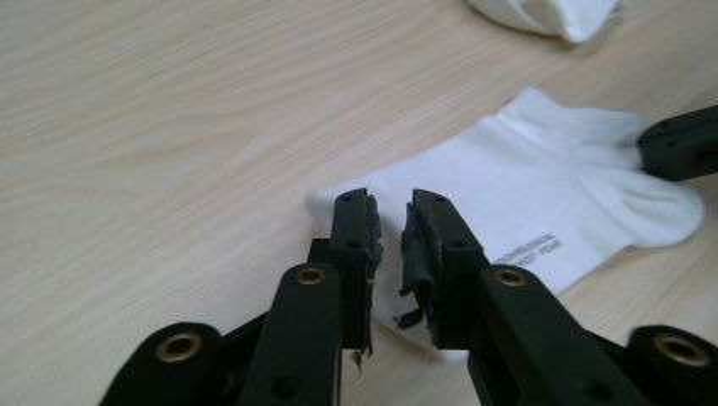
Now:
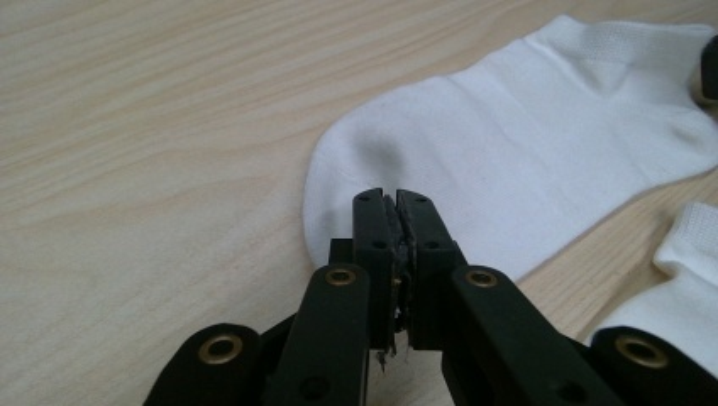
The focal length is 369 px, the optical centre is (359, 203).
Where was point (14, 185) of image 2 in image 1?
[79, 142]
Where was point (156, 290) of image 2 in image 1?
[174, 202]
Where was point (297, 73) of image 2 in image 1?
[272, 61]
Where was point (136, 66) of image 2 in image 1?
[156, 63]
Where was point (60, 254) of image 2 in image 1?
[110, 182]
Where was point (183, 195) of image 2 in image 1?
[191, 144]
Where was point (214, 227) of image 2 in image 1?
[213, 163]
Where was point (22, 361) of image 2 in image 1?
[92, 243]
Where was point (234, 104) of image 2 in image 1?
[226, 84]
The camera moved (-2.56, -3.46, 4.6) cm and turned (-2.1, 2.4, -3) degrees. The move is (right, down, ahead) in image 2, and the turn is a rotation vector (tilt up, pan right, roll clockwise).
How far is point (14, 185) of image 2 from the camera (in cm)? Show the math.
In image 1: (79, 142)
Lens distortion: small
Corrected for the turn = (79, 142) rotated by (2.1, -2.4, 3) degrees = (56, 110)
Parallax in y = 110 - 185 = -75 px
Pixels from centre = 110 - 203 = -93 px
Depth = (focal length · move down - pixels from centre · move ahead) / parallax = (369 · (-3.46) - (-93) · 4.6) / (-75) = (-1276.74 - (-427.8)) / (-75) = -848.94 / (-75) = 11.3 cm
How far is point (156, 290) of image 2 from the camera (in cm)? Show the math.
In image 1: (174, 202)
Lens distortion: small
Corrected for the turn = (174, 202) rotated by (2.1, -2.4, 3) degrees = (155, 178)
Parallax in y = 178 - 290 = -112 px
Pixels from centre = 178 - 203 = -25 px
Depth = (focal length · move down - pixels from centre · move ahead) / parallax = (369 · (-3.46) - (-25) · 4.6) / (-112) = (-1276.74 - (-115)) / (-112) = -1161.74 / (-112) = 10.4 cm
